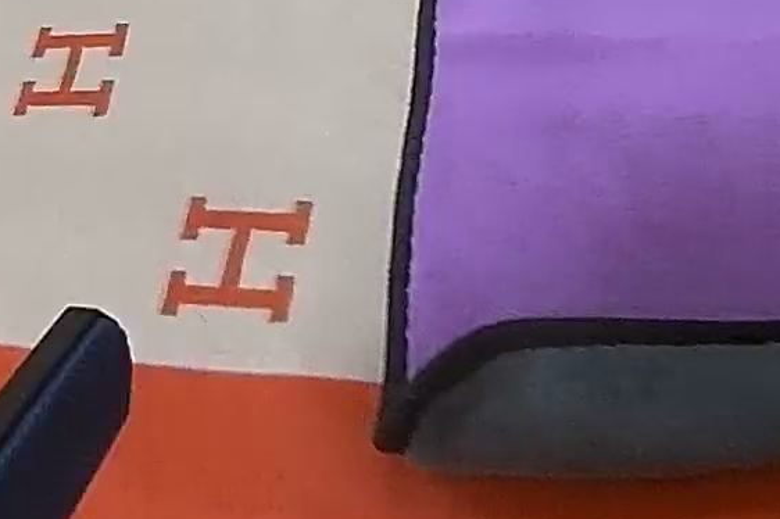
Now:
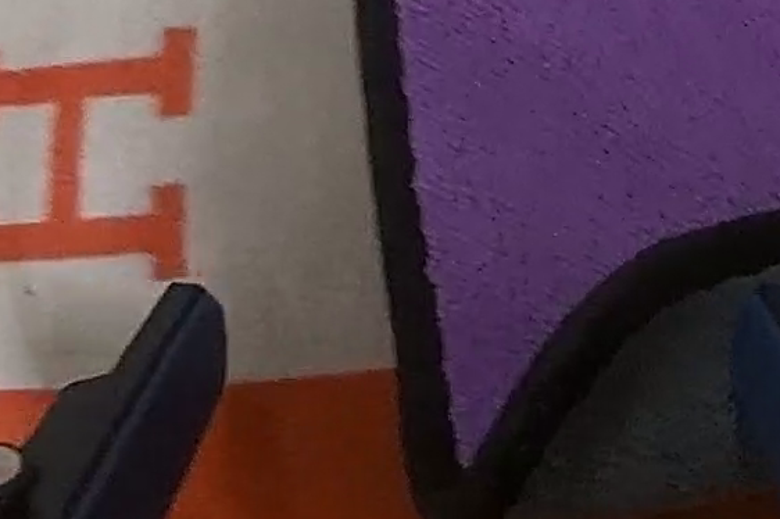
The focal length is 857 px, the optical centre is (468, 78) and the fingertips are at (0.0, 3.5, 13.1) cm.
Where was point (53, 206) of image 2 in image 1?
[224, 279]
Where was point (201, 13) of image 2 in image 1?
[317, 195]
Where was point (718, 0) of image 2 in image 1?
[594, 211]
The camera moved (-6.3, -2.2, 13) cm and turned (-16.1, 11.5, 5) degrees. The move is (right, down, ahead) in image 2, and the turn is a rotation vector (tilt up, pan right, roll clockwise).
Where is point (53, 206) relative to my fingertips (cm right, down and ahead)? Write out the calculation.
Match in image 1: (224, 279)
Lens distortion: significant, but it mostly cancels in the depth
Without the rotation = (224, 279) rotated by (16.1, -11.5, -5) degrees = (43, 69)
Parallax in y = 69 - 206 = -137 px
Pixels from centre = 69 - 78 = -9 px
Depth = (focal length * move down - pixels from centre * move ahead) / parallax = (857 * (-2.2) - (-9) * 13) / (-137) = (-1885.4 - (-117)) / (-137) = -1768.4 / (-137) = 12.9 cm
Right of the camera ≈ -6.9 cm
Down from the camera ≈ 2.1 cm
From the fingertips = (right, down, depth) - fingertips = (-6.9, 2.1, 12.9) - (0.0, 3.5, 13.1) = (-6.9, -1.4, -0.2) cm
Between the fingers? no
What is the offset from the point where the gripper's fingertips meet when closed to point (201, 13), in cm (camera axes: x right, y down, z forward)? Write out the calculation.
Match in image 1: (317, 195)
Lens distortion: small
Without the rotation = (317, 195) rotated by (16.1, -11.5, -5) degrees = (131, -27)
Parallax in x = 131 - 201 = -70 px
Pixels from centre = 131 - 468 = -337 px
Depth = (focal length * move right - pixels from centre * move ahead) / parallax = (857 * (-6.3) - (-337) * 13) / (-70) = (-5399.1 - (-4381)) / (-70) = -1018.1 / (-70) = 14.5 cm
Right of the camera ≈ -4.7 cm
Down from the camera ≈ -1.2 cm
From the fingertips = (right, down, depth) - fingertips = (-4.7, -1.2, 14.5) - (0.0, 3.5, 13.1) = (-4.7, -4.7, 1.4) cm
Between the fingers? no
